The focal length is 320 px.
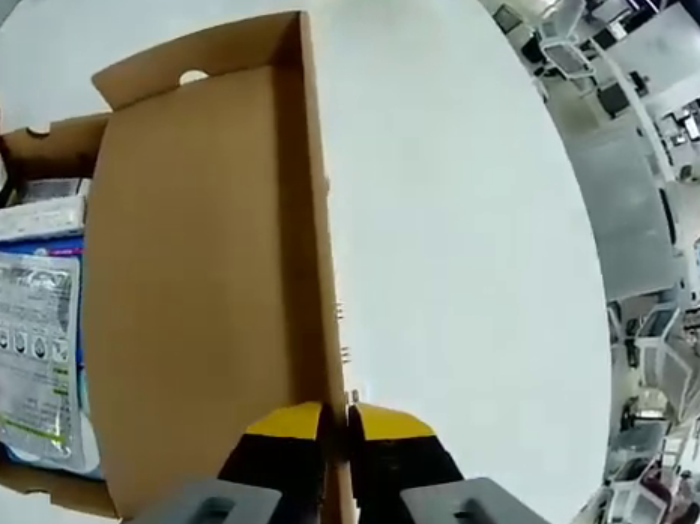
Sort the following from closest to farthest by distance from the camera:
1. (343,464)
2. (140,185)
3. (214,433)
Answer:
1. (343,464)
2. (214,433)
3. (140,185)

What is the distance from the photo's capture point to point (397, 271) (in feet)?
1.066

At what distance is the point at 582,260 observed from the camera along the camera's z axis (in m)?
0.479

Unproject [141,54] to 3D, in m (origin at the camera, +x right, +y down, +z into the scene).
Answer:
(-0.131, -0.136, 0.139)

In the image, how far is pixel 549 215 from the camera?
457 mm

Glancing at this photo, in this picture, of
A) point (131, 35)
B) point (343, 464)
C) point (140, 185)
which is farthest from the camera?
point (131, 35)

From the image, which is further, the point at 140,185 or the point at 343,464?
the point at 140,185

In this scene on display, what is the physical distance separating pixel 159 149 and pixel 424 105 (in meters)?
0.358

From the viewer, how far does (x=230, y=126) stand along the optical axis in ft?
0.546

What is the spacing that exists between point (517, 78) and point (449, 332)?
59.3 cm

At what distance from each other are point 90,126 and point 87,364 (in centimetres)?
17.3

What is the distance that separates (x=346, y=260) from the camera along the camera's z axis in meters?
0.306

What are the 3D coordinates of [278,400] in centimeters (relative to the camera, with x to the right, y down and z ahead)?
(-3.3, 6.5, 13.7)

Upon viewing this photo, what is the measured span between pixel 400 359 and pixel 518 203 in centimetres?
30.3

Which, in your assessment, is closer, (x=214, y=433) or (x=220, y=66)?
(x=214, y=433)

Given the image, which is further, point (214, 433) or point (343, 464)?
point (214, 433)

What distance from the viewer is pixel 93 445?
0.141 metres

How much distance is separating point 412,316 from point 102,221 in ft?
0.939

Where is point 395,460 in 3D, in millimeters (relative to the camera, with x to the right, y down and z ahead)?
(14, 54, 74)

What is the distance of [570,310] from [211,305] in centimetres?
52.9

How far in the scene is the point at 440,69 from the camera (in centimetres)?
44.1

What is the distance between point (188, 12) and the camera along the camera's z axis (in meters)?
0.304

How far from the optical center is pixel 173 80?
16.5 centimetres
